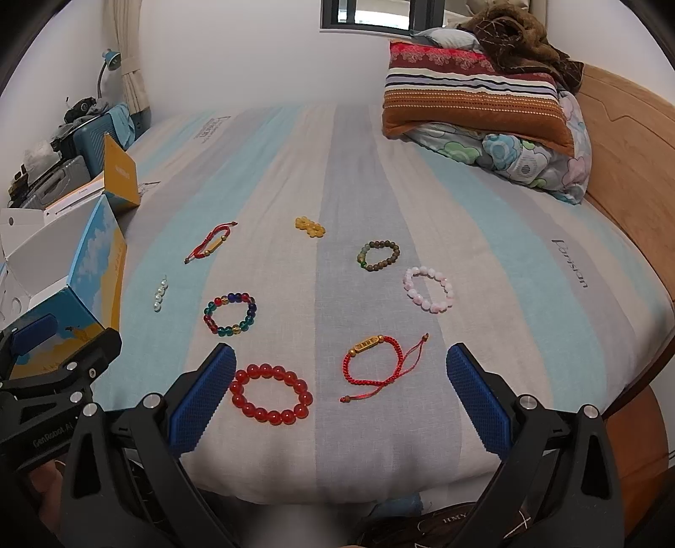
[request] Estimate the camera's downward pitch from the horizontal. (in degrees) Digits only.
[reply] 47
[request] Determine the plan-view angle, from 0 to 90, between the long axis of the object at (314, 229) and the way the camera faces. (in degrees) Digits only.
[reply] 49
